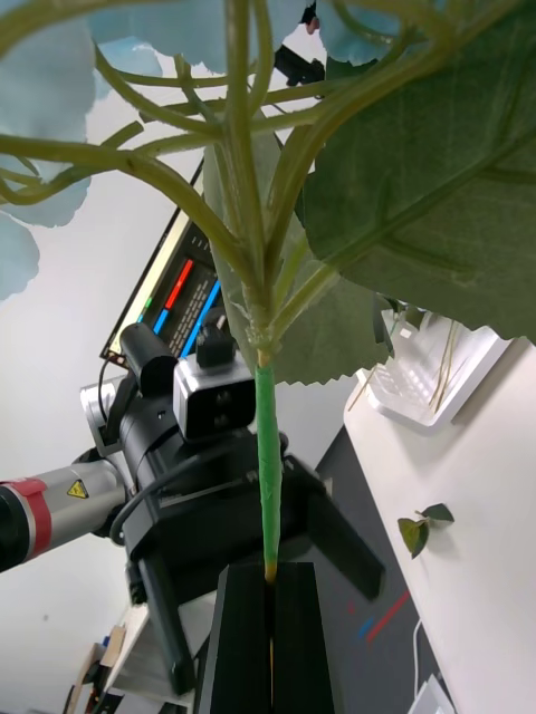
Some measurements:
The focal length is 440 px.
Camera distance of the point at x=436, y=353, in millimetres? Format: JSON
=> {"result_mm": 763}
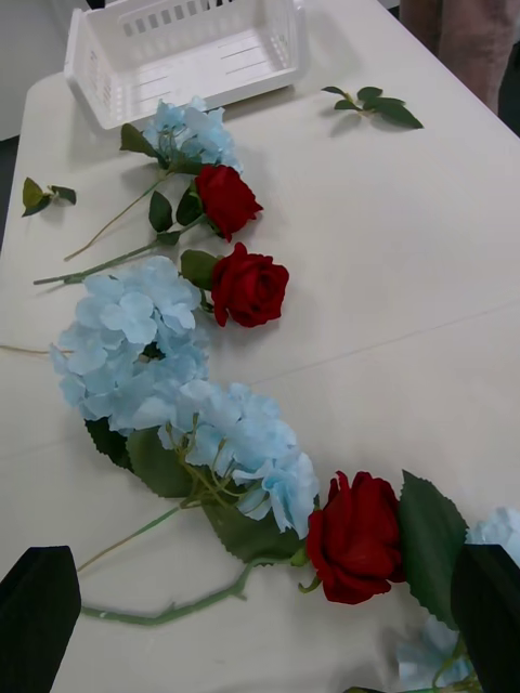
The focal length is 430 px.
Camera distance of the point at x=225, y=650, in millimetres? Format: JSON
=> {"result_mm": 317}
